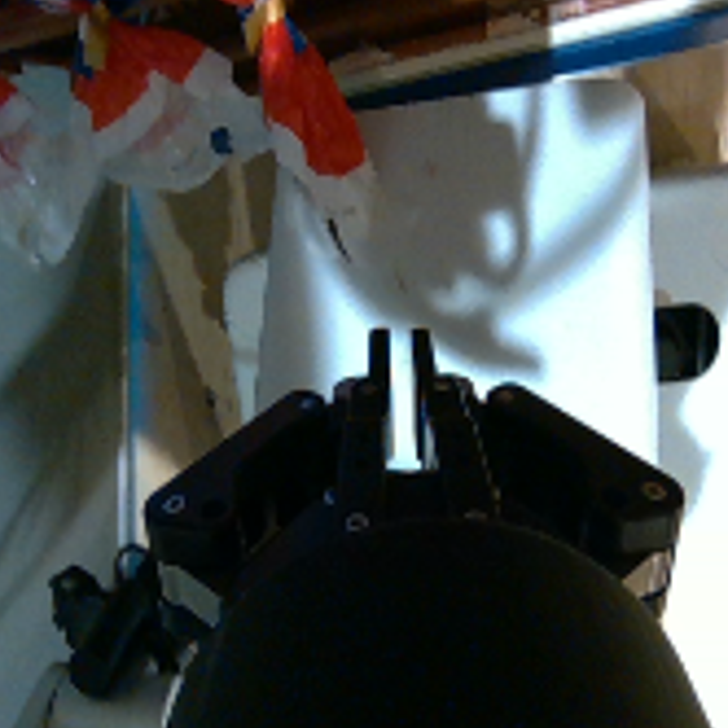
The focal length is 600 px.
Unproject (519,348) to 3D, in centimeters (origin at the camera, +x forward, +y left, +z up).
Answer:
(27.5, -7.2, 0.5)

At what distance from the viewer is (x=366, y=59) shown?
59.7 centimetres

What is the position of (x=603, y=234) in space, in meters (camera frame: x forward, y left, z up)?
(0.280, -0.112, 0.045)

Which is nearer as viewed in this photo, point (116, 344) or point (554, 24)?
point (554, 24)

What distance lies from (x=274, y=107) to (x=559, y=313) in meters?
0.149

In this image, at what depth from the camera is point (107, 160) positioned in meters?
0.346

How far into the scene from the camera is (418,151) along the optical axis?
31.1cm

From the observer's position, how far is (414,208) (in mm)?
304

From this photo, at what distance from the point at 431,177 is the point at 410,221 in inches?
0.83

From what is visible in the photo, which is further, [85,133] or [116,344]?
[116,344]

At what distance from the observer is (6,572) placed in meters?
0.607

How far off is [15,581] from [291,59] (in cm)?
55.1

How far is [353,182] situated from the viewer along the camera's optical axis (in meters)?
0.299

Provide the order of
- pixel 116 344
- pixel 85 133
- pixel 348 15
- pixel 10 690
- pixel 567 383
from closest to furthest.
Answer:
1. pixel 567 383
2. pixel 85 133
3. pixel 348 15
4. pixel 10 690
5. pixel 116 344

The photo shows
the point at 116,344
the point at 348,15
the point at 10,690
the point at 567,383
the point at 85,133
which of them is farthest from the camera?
the point at 116,344

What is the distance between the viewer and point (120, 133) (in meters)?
0.331

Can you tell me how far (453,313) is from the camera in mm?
286

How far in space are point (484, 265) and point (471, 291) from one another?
1.2cm

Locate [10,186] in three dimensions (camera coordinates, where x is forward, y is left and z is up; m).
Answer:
(0.372, 0.216, 0.082)

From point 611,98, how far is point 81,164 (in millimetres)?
300

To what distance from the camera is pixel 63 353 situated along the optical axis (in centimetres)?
68.4

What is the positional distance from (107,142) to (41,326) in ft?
1.207

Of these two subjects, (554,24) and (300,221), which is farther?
(554,24)
